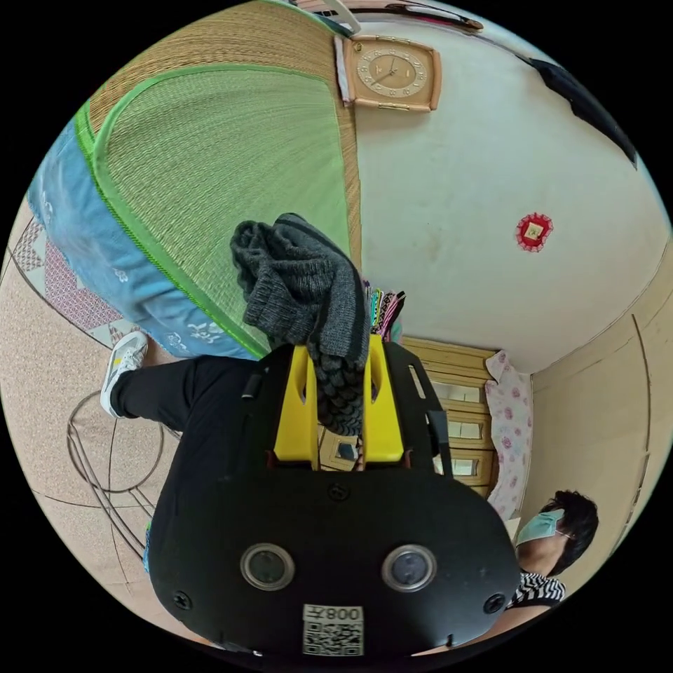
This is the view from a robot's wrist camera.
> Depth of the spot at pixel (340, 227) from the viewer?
about 72 centimeters
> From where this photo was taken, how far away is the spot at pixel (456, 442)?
about 152 centimeters
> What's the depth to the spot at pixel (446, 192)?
about 73 centimeters
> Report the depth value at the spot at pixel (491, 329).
about 154 centimeters
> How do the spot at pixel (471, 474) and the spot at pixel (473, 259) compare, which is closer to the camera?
the spot at pixel (473, 259)
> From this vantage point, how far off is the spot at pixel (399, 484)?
about 5 centimeters
